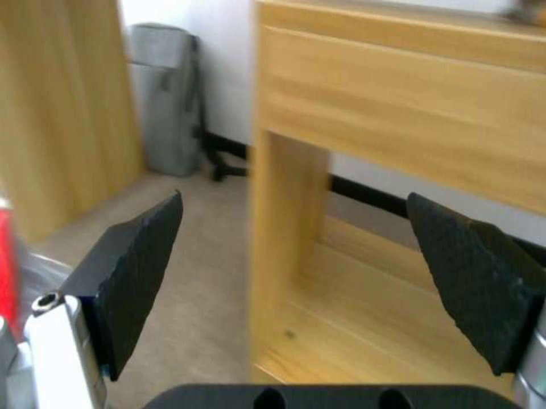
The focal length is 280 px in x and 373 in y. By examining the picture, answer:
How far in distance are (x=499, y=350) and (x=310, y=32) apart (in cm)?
21.8

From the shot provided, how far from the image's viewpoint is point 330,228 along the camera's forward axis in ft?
2.330

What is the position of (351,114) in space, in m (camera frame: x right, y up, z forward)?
(0.070, 0.061, 0.248)

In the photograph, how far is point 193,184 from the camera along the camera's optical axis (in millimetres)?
991

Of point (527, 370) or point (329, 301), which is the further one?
point (329, 301)

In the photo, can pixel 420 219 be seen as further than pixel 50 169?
No

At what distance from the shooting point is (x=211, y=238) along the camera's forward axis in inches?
31.72

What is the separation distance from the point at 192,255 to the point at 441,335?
0.595 m

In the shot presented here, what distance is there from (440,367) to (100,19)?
1.019 metres

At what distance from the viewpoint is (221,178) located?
1022 mm

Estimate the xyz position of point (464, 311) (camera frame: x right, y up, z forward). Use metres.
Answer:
(0.065, -0.027, 0.093)

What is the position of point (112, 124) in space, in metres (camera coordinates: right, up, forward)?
(-0.508, 0.191, 0.866)

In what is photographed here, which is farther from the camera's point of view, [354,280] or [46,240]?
[46,240]

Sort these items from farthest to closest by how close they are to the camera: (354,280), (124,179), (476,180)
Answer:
1. (124,179)
2. (354,280)
3. (476,180)

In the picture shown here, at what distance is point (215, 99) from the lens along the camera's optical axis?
3.614 feet

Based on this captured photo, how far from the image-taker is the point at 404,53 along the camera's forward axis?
0.213m

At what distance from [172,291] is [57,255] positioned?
32.8 cm

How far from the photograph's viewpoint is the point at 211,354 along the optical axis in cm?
56.8

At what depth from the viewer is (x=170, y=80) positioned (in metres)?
0.951

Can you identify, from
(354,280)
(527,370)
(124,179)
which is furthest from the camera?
(124,179)

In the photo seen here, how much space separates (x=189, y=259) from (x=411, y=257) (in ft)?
1.844

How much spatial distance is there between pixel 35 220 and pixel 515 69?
3.168 feet

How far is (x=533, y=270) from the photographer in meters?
0.078
